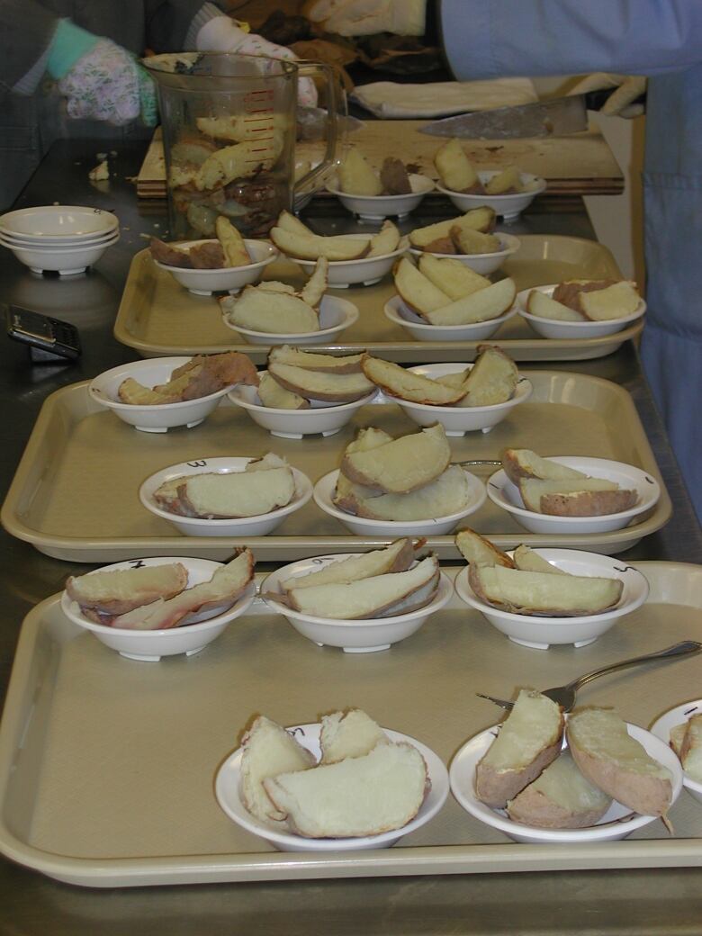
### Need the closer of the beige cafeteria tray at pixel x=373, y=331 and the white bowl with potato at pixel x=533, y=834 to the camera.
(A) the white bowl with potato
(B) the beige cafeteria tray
A

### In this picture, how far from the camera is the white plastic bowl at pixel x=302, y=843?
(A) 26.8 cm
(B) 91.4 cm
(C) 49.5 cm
B

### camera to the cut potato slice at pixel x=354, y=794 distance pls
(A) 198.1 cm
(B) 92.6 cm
B

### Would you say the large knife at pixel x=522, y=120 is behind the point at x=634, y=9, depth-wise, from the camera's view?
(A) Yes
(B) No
A

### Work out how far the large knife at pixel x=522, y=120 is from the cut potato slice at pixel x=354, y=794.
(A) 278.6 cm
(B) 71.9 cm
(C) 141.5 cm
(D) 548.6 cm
C

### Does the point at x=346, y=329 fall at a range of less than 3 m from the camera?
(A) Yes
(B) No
A

